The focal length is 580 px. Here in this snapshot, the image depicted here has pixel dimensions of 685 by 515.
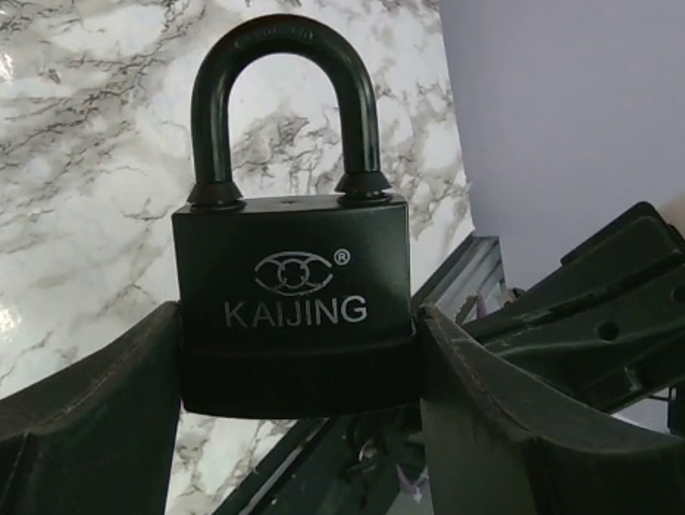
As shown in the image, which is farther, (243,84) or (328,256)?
(243,84)

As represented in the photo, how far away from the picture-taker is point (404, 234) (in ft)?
0.414

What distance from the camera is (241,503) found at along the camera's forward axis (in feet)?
1.282

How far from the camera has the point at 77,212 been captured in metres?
0.286

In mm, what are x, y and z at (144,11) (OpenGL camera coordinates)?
(-112, 139, -317)

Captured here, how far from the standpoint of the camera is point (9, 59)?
0.255 metres

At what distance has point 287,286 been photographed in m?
0.124

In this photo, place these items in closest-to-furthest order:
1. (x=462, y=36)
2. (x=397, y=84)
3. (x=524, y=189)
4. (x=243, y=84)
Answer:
1. (x=243, y=84)
2. (x=397, y=84)
3. (x=462, y=36)
4. (x=524, y=189)

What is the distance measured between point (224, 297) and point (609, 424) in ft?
0.262

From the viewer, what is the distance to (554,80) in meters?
0.661

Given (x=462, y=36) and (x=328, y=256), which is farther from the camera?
(x=462, y=36)

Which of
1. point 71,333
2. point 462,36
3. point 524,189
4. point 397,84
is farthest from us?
point 524,189

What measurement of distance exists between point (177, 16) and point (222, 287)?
0.269 m

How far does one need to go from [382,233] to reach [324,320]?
2.3cm

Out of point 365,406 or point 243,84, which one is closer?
point 365,406

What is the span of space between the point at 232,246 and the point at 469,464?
0.064 m

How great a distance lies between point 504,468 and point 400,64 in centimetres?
55.0

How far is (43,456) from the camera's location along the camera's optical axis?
6.6 cm

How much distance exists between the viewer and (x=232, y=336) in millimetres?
128

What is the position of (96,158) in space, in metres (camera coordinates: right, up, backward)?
(-0.128, 0.052, -0.294)

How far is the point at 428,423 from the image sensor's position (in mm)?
119

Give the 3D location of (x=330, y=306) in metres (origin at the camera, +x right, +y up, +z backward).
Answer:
(-0.003, -0.011, -0.126)

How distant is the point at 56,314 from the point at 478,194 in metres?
0.597
